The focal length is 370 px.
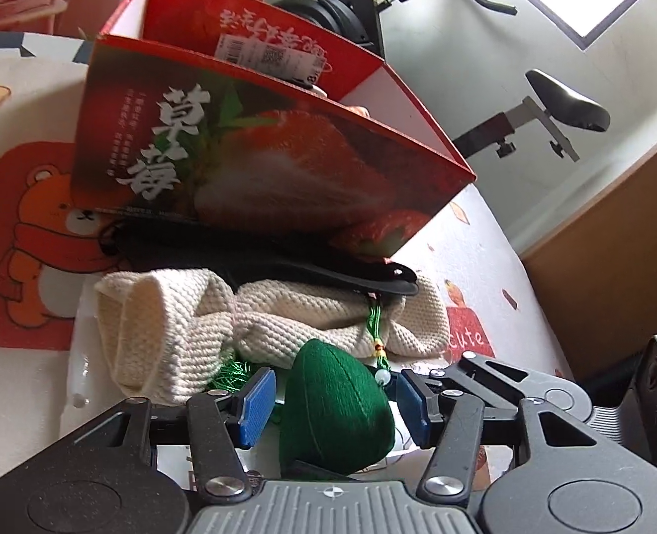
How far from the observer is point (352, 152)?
24.8 cm

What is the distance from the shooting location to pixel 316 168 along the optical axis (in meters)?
0.253

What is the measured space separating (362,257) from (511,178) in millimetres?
989

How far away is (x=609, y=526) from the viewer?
3.7 cm

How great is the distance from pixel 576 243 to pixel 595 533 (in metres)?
0.663

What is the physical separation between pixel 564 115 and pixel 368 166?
0.738 m

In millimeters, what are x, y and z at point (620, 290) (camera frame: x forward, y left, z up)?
(527, -538, -34)

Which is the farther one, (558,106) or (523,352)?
(558,106)

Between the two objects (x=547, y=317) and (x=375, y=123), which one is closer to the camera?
(x=375, y=123)

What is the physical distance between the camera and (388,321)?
0.284 meters

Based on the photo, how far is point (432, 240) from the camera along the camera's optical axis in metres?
0.474

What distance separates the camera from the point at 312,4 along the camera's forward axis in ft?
3.134

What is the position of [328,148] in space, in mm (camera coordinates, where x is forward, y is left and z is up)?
(239, 0, 79)

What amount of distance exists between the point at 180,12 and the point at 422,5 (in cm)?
109.7

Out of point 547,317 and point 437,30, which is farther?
point 437,30

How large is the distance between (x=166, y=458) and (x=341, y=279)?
6.29 inches

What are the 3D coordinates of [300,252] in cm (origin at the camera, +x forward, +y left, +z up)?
(28.6, 2.2, 1.2)

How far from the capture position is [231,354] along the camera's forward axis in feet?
0.605

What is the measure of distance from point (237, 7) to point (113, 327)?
0.340m

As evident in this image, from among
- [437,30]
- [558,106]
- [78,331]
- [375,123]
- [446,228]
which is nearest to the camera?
[78,331]

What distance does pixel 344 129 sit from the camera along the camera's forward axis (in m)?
0.229

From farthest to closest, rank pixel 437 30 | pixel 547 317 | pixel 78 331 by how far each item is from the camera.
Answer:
pixel 437 30
pixel 547 317
pixel 78 331

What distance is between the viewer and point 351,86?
1.444 feet
